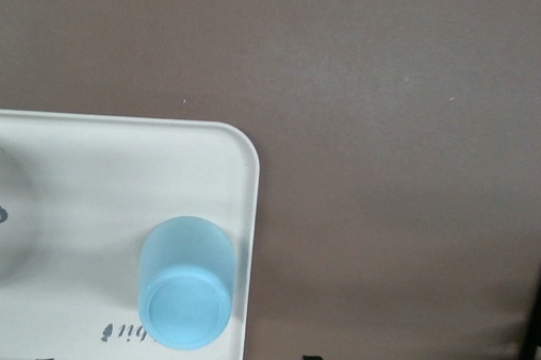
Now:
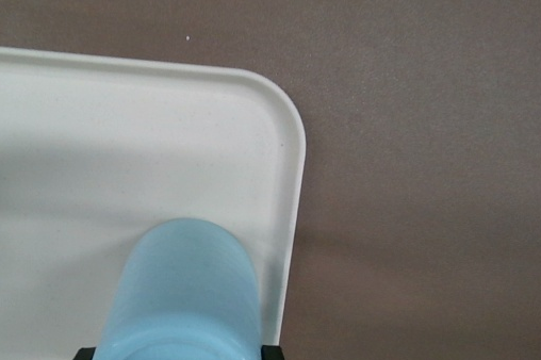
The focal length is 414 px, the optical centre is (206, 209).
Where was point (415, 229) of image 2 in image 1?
[333, 214]
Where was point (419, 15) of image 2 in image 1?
[327, 82]
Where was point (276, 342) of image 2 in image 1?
[247, 289]
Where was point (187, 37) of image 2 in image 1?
[184, 101]
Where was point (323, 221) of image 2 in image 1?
[274, 211]
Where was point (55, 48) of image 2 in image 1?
[101, 110]
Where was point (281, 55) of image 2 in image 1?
[243, 110]
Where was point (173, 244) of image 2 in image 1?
[180, 230]
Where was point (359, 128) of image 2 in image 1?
[293, 153]
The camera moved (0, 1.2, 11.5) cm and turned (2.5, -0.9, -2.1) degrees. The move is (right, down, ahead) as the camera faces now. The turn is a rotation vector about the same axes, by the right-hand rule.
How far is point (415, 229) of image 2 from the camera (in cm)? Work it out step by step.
Same point in image 1: (333, 214)
Lens distortion: small
Corrected for the turn = (333, 214) rotated by (-2.5, 0.9, 2.1) degrees = (340, 237)
Parallax in x = 340 − 415 = -75 px
Pixels from centre = 340 − 206 = 134 px
Depth = (focal length × move right − pixels from centre × move ahead) ÷ parallax = (414 × 0 − 134 × 11.5) ÷ (-75) = (0 − 1541) ÷ (-75) = -1541 ÷ (-75) = 20.5 cm
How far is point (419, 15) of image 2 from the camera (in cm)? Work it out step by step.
Same point in image 1: (327, 82)
Lens distortion: small
Corrected for the turn = (327, 82) rotated by (-2.5, 0.9, 2.1) degrees = (337, 106)
Parallax in y = 106 − 15 = 91 px
Pixels from centre = 106 − 209 = -103 px
Depth = (focal length × move down − pixels from centre × move ahead) ÷ parallax = (414 × 1.2 − (-103) × 11.5) ÷ 91 = (496.8 − (-1184.5)) ÷ 91 = 1681.3 ÷ 91 = 18.5 cm
